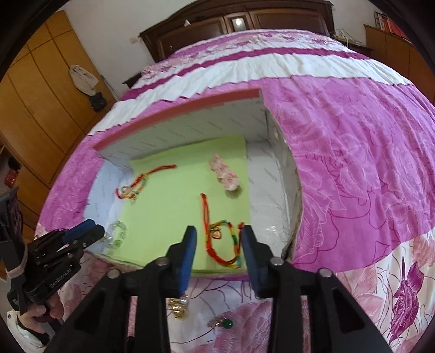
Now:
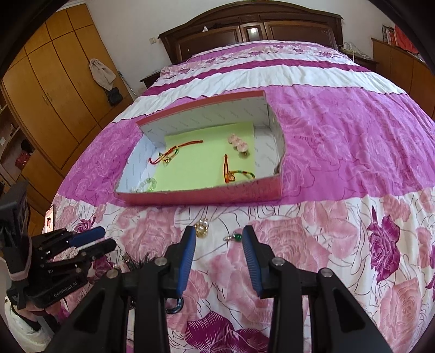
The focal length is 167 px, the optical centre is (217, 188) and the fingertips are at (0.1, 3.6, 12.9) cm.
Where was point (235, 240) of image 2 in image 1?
[223, 327]
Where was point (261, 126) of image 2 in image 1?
[257, 140]
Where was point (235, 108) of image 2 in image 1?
[215, 118]
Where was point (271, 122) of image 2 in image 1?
[272, 136]
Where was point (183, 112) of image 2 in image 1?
[143, 129]
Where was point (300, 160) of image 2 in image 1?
[316, 199]
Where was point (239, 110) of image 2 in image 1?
[222, 120]
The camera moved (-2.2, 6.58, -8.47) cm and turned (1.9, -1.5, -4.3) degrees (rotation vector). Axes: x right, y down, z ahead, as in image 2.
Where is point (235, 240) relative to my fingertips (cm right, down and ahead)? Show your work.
In image 1: (223, 327)
Lens distortion: too large to triangulate
Depth ~ 19.1 cm
Right of the camera ~ 2.1 cm
Down from the camera ~ 6.1 cm
Offset = (right, down, depth) - fingertips = (2.1, 6.1, 19.1) - (0.1, 3.6, 12.9) = (2.0, 2.5, 6.2) cm
Is that point where the fingertips would close? no
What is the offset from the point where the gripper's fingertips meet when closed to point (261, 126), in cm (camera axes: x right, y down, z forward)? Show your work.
In image 1: (257, 140)
Lens distortion: too large to triangulate
Depth ~ 29.4 cm
Right of the camera ~ 8.4 cm
Down from the camera ~ -11.9 cm
Offset = (right, down, depth) - fingertips = (8.4, -11.9, 29.4) - (0.1, 3.6, 12.9) = (8.3, -15.5, 16.5) cm
Is that point where the fingertips would close? no
